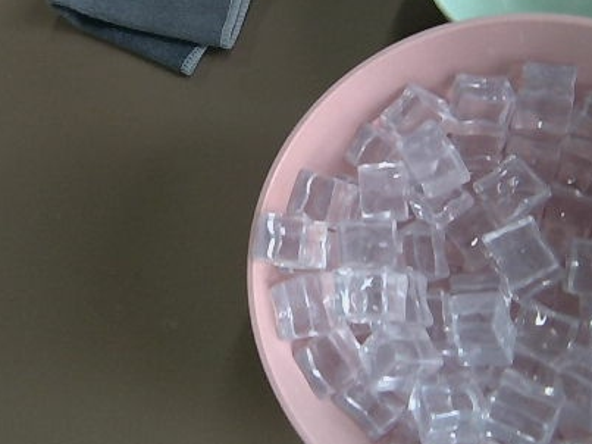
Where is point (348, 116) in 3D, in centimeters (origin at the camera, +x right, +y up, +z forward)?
(2.3, 4.5, 28.9)

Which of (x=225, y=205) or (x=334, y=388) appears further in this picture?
(x=225, y=205)

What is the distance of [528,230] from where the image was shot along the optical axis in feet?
0.982

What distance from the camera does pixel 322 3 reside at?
39.9cm

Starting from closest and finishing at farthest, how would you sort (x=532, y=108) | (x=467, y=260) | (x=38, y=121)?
(x=532, y=108), (x=467, y=260), (x=38, y=121)

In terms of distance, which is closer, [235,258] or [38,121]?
[235,258]

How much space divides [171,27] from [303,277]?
209 millimetres

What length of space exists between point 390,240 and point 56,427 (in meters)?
0.221

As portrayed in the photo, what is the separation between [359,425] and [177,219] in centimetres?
16.4

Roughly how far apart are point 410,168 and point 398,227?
2.9 cm

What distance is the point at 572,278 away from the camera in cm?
29.5

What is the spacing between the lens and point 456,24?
0.893ft

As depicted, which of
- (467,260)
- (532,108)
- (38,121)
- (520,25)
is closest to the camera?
(520,25)

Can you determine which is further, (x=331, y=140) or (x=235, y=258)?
(x=235, y=258)

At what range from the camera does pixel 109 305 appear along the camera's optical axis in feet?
1.280

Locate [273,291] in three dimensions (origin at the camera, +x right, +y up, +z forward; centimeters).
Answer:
(-0.9, -2.8, 27.4)

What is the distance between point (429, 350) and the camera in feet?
0.970

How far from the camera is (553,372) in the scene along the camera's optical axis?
0.294 metres

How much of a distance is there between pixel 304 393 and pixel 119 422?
145 millimetres

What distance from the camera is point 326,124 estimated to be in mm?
284

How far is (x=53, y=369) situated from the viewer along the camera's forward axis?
39.0 cm

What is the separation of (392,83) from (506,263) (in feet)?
0.303

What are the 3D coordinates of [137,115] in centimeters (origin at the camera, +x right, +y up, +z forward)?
(-9.8, 6.6, 41.3)
